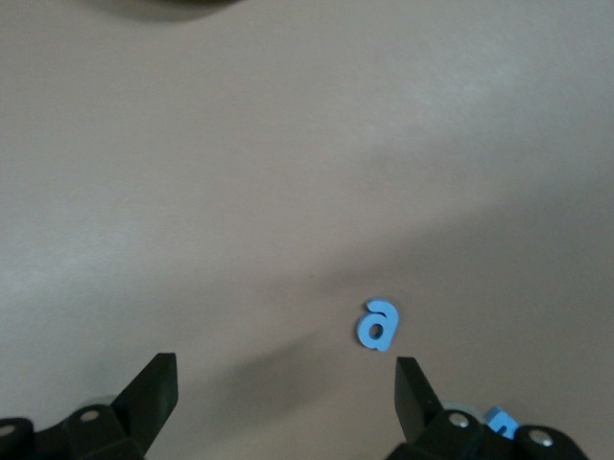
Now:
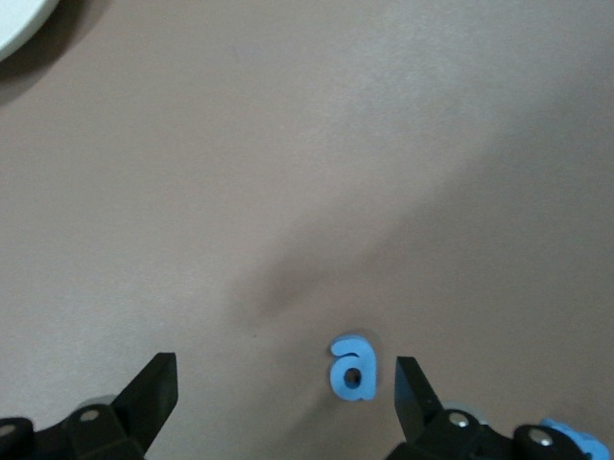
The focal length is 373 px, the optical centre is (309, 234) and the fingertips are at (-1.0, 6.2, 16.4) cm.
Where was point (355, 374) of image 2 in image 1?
[378, 329]
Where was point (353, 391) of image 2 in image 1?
[373, 341]
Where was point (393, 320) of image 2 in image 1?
[418, 299]
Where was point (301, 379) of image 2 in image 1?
[335, 321]
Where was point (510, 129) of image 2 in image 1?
[544, 184]
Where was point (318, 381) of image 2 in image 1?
[347, 327]
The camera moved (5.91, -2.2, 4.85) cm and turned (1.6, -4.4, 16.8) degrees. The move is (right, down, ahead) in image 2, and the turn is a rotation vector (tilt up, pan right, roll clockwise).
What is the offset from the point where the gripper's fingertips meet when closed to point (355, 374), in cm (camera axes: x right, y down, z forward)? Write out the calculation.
Match in image 1: (378, 329)
Lens distortion: small
Without the rotation = (378, 329) rotated by (-1.6, 4.4, -16.8) degrees = (435, 313)
Shift in x = 435 - 355 = 80 px
Pixels from centre = 435 - 309 = 126 px
Depth = (focal length * move right - pixels from centre * move ahead) / shift = (373 * 5.91 - 126 * 4.85) / 80 = (2204.43 - 611.1) / 80 = 1593.33 / 80 = 19.9 cm
Right of the camera = (x - centre x) * depth / focal length = (355 - 309) * 19.9 / 373 = 2.5 cm
Down from the camera = (y - centre y) * depth / focal length = (374 - 234) * 19.9 / 373 = 7.5 cm
From the fingertips = (right, down, depth) - fingertips = (2.5, 7.5, 19.9) - (-1.0, 6.2, 16.4) = (3.5, 1.3, 3.5) cm
Would the fingertips close on that exact spot? no
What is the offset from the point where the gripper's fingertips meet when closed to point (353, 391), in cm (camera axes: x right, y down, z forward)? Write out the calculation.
Match in image 1: (373, 341)
Lens distortion: small
Without the rotation = (373, 341) rotated by (-1.6, 4.4, -16.8) degrees = (434, 326)
Shift in x = 434 - 353 = 81 px
Pixels from centre = 434 - 309 = 125 px
Depth = (focal length * move right - pixels from centre * move ahead) / shift = (373 * 5.91 - 125 * 4.85) / 81 = (2204.43 - 606.25) / 81 = 1598.18 / 81 = 19.7 cm
Right of the camera = (x - centre x) * depth / focal length = (353 - 309) * 19.7 / 373 = 2.3 cm
Down from the camera = (y - centre y) * depth / focal length = (391 - 234) * 19.7 / 373 = 8.3 cm
From the fingertips = (right, down, depth) - fingertips = (2.3, 8.3, 19.7) - (-1.0, 6.2, 16.4) = (3.3, 2.1, 3.3) cm
Would the fingertips close on that exact spot? no
